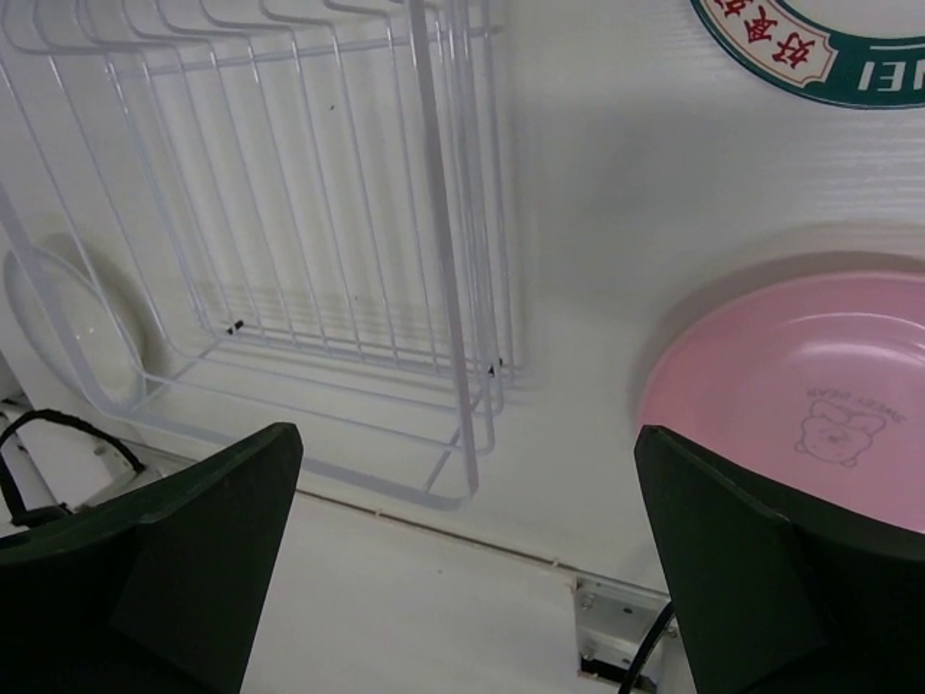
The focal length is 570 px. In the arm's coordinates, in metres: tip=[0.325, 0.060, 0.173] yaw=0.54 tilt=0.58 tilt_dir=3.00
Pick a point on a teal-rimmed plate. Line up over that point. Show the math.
Teal-rimmed plate: pixel (788, 51)
Going straight down, the gripper lands at: (626, 240)
Error right in the image ≈ 0.056 m
Error up in the image ≈ 0.088 m
Image right, in the arm's axes = (cos(yaw), sin(yaw)) = (cos(0.54), sin(0.54)) = (0.858, 0.514)
Image up, in the arm's axes = (-sin(yaw), cos(yaw)) = (-0.514, 0.858)
Move = error right × image right + error up × image up = 0.056 × (0.858, 0.514) + 0.088 × (-0.514, 0.858) = (0.003, 0.104) m
Target = tip + move = (0.325, 0.060) + (0.003, 0.104) = (0.328, 0.164) m
Distance to move = √(0.003² + 0.104²) = 0.104 m
Lined up already (within 0.02 m)? 0.104 ≥ 0.02, so no
